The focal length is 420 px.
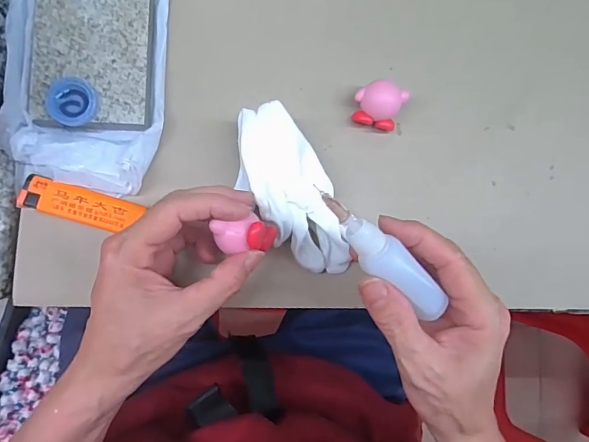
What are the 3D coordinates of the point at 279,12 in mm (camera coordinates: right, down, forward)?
(-12, -162, 330)

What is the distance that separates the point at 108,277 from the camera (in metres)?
0.225

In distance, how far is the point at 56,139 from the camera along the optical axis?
284 millimetres

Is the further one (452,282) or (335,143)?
(335,143)

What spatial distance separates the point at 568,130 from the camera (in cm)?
34.2

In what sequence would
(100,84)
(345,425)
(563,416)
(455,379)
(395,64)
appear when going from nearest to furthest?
(455,379), (100,84), (395,64), (345,425), (563,416)

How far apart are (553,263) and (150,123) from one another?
1.060 feet

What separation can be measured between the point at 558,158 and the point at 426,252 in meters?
0.194

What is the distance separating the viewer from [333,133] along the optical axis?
1.053 feet

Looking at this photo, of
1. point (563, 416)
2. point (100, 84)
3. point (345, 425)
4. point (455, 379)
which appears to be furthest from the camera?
point (563, 416)

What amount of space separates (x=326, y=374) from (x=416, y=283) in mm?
222

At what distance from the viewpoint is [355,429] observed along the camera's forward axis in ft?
1.268

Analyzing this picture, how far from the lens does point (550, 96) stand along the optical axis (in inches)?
13.58

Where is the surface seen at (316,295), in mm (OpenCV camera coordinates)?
(16, 55, 314)

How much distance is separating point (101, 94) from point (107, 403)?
19.5 cm

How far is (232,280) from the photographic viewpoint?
24.3cm

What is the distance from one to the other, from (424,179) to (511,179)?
0.070 metres

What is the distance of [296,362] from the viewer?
1.348ft

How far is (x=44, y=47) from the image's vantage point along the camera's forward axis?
0.932 ft

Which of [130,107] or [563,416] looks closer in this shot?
[130,107]

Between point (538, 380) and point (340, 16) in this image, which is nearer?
point (340, 16)

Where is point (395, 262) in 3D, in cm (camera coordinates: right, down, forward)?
(5.1, 2.1, 21.4)

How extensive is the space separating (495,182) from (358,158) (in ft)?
0.360
